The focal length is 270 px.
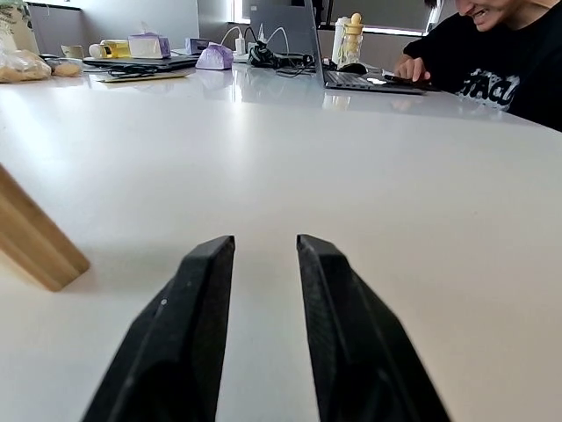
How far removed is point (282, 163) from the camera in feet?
0.849

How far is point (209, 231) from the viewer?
0.553 feet

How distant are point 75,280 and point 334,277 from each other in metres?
0.132

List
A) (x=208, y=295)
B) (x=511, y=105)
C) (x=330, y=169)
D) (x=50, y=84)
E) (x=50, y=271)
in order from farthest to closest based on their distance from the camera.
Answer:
(x=511, y=105)
(x=50, y=84)
(x=330, y=169)
(x=50, y=271)
(x=208, y=295)

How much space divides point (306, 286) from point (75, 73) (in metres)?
0.747

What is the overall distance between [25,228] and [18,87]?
547 millimetres

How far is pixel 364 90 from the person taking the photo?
725 mm

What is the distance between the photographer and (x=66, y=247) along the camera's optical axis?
5.17 inches

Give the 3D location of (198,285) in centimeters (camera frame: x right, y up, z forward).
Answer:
(-1.9, -1.5, 6.7)

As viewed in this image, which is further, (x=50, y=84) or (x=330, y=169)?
(x=50, y=84)

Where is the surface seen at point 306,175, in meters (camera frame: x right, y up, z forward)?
(0.027, 0.046, 0.241)

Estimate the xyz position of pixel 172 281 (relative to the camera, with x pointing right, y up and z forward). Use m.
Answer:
(-0.026, -0.014, 0.068)

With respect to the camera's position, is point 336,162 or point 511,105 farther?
point 511,105

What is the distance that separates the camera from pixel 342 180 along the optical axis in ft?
0.778

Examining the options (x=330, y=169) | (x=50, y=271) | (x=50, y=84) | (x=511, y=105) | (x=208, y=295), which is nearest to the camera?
(x=208, y=295)

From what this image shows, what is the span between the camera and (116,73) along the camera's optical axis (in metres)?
0.615

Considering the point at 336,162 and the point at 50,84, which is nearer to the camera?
the point at 336,162

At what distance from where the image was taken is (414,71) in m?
0.815

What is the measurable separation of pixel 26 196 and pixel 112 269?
1.94 inches

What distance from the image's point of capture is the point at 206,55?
0.818m

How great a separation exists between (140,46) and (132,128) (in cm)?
73.0

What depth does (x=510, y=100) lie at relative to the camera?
2.194 ft
